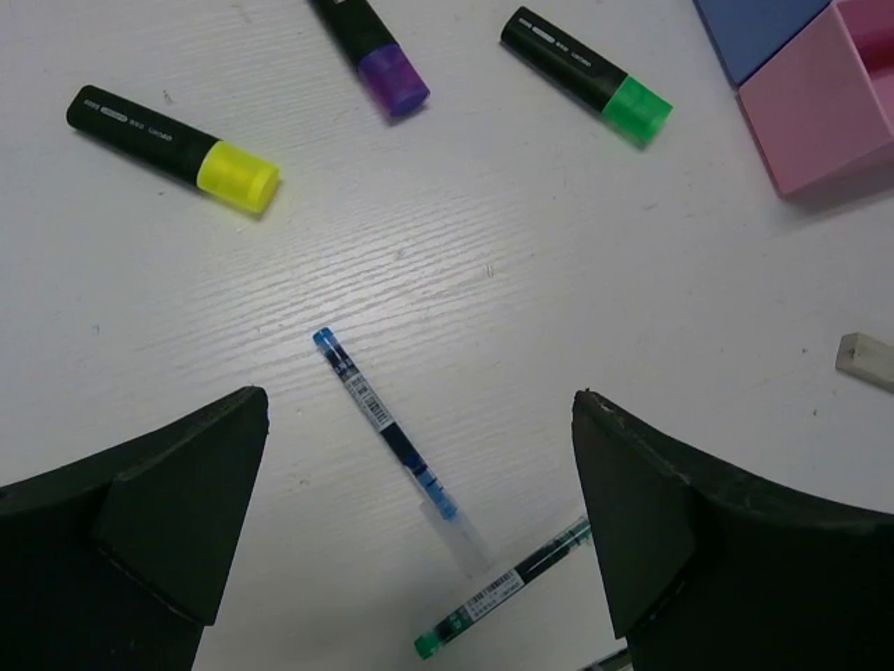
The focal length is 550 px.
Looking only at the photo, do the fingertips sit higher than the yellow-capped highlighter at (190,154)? No.
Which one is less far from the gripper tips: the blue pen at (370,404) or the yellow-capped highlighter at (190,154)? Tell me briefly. The blue pen is nearer.
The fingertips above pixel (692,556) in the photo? Yes.
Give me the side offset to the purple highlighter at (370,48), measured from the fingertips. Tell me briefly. Roughly 31 mm to the left for the purple highlighter at (370,48).
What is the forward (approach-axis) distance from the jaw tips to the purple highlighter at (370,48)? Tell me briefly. Something like 218 mm.
